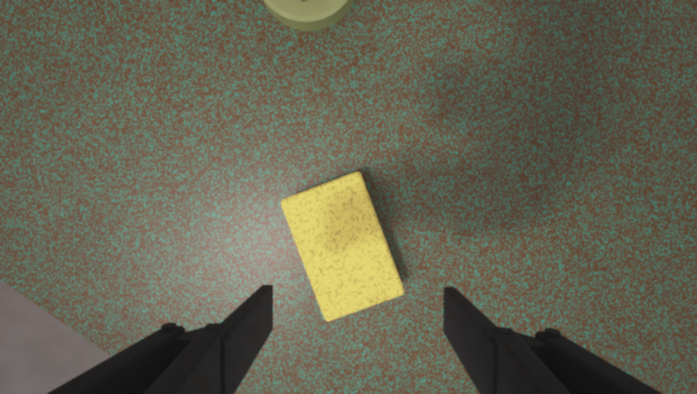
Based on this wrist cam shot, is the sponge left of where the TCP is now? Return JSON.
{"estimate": true}
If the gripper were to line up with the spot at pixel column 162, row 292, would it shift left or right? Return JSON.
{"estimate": "left"}
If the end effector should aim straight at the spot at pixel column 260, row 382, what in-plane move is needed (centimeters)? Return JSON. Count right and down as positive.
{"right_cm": -9.1, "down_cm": 12.4}
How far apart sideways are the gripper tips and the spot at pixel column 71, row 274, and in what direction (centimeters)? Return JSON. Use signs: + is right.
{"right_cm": -27.2}
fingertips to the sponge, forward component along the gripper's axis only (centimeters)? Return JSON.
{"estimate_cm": 10.7}
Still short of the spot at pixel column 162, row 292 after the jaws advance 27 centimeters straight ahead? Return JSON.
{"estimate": false}
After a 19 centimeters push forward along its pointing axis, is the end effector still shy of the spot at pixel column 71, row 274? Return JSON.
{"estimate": false}
